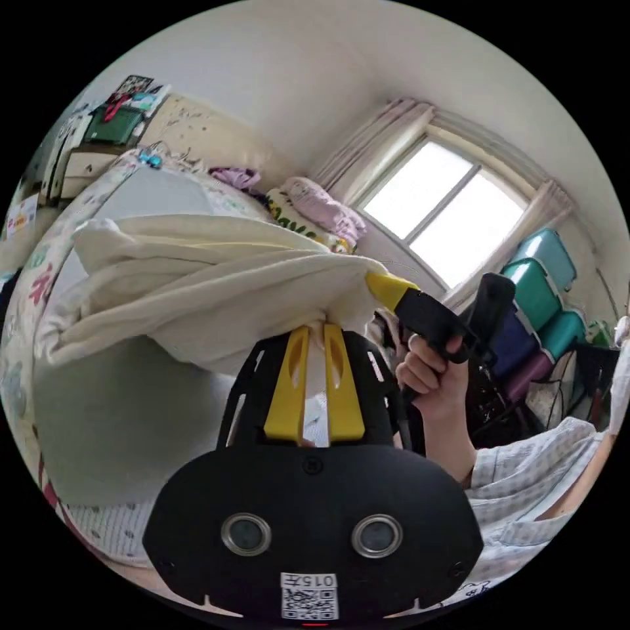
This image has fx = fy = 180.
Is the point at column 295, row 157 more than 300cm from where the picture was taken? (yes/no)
no
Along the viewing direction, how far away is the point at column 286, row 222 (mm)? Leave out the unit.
1417
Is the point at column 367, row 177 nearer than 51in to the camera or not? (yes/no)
no
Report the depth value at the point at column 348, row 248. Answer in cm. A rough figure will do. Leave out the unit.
154
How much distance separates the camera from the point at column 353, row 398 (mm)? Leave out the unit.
73
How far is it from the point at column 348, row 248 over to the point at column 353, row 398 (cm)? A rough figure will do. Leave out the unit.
164
